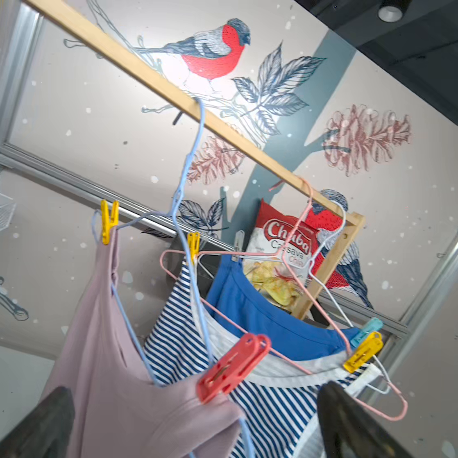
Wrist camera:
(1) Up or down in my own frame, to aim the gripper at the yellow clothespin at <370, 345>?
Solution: It's down in the gripper's frame.
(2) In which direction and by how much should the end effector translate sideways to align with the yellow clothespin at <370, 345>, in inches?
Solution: Best guess: 8.9 in to the right.
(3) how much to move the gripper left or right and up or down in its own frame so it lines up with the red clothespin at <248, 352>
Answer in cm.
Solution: It's 3.5 cm to the right and 4.4 cm down.
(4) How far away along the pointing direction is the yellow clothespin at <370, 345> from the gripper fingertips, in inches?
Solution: Approximately 7.4 in.
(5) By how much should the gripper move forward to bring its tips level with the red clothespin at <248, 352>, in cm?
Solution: Something like 5.8 cm.
